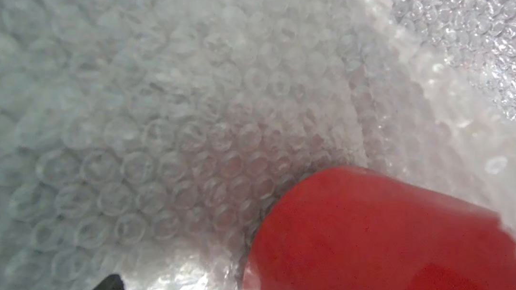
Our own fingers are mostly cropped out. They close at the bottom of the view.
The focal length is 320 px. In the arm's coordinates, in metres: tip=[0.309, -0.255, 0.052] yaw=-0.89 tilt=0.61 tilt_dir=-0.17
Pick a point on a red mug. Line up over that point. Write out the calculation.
Red mug: at (387, 274)
Spot straight below the gripper: (233, 236)
Offset right in the image: about 0.017 m
Offset up in the image: about 0.012 m, after correcting for the viewing angle (in raw pixels, the point is below the landing spot)
Image right, in the arm's axes = (cos(yaw), sin(yaw)) = (cos(-0.89), sin(-0.89)) = (0.629, -0.777)
Image up, in the arm's axes = (-sin(yaw), cos(yaw)) = (0.777, 0.629)
Move = offset right * image right + offset up * image up = 0.017 * (0.629, -0.777) + 0.012 * (0.777, 0.629) = (0.020, -0.006) m
Target = tip + move = (0.309, -0.255) + (0.020, -0.006) = (0.329, -0.261) m
Distance to move = sqrt(0.020^2 + (-0.006)^2) = 0.021 m
Lined up already (within 0.02 m)? 0.021 >= 0.02, so no
